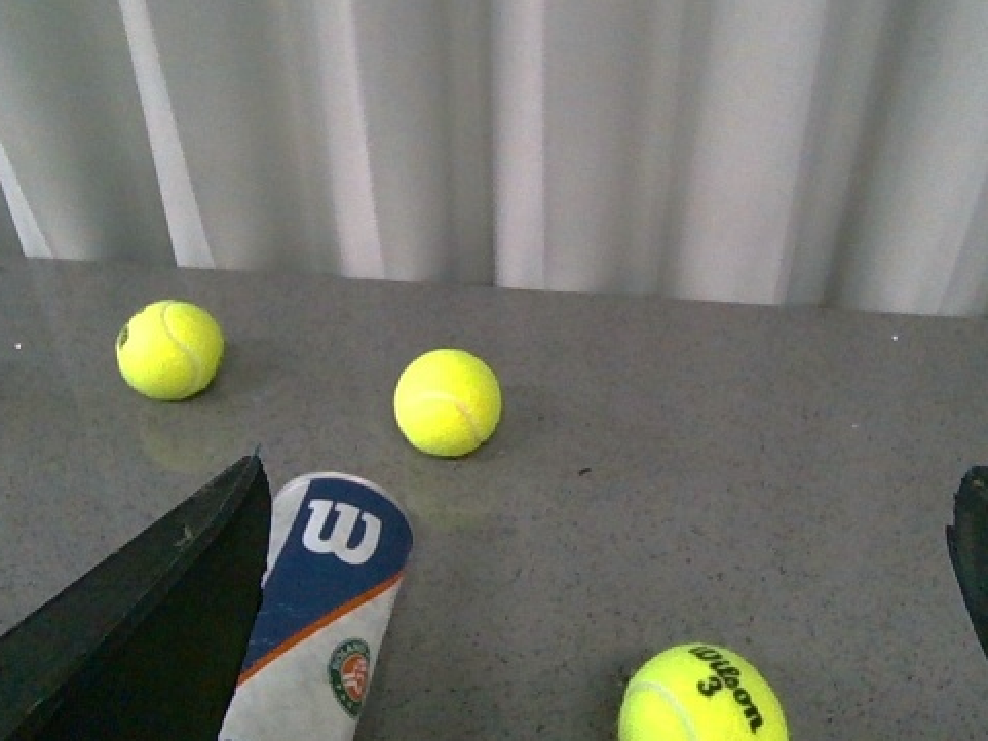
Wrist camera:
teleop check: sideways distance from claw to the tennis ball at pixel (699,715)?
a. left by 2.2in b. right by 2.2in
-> b.
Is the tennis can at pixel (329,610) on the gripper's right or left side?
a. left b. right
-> a.
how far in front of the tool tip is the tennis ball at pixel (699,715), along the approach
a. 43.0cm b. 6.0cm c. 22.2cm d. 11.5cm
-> d.
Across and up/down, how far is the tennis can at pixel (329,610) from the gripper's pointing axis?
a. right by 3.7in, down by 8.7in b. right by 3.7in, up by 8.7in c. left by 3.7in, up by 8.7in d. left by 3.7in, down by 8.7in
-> d.
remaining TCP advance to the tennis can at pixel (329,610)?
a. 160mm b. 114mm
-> a.
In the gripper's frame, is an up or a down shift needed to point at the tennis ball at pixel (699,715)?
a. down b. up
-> a.
